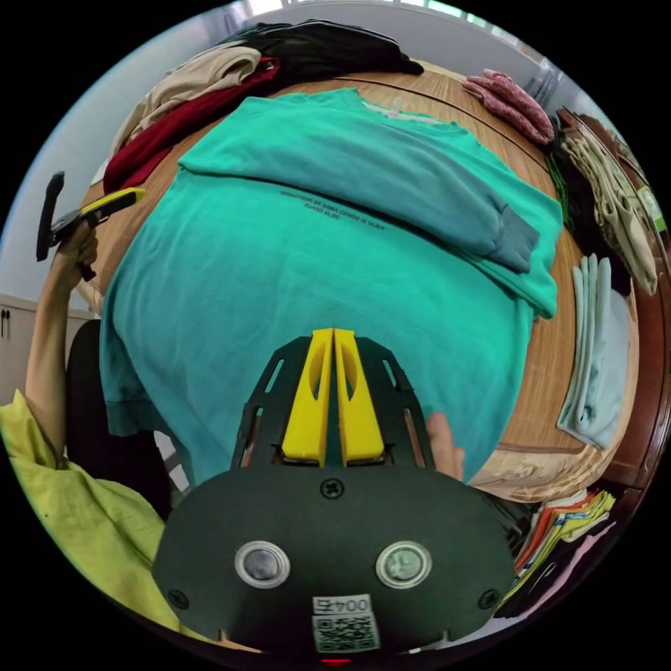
How much distance separates the camera from point (173,306) (cm)? Tell me briefly.
23.4 cm.
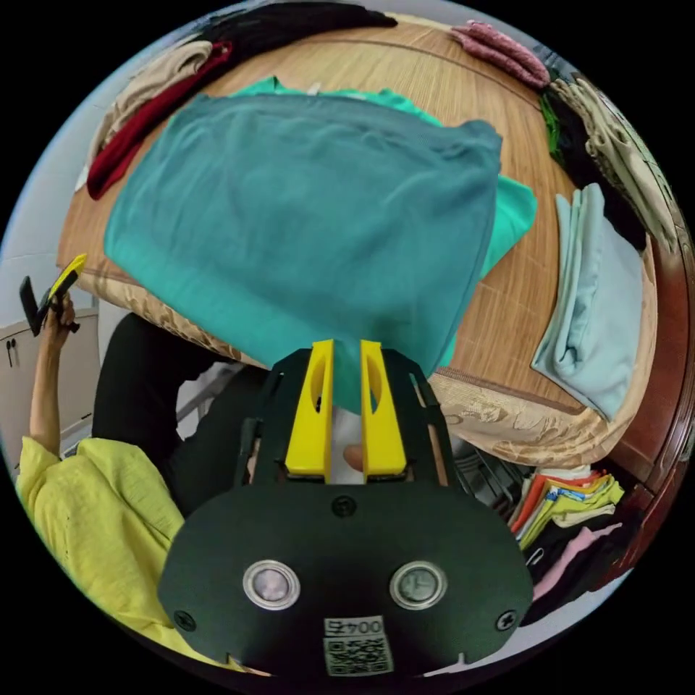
How much distance separates the camera from point (271,292) (cm)? Tell me briefly.
26.3 cm.
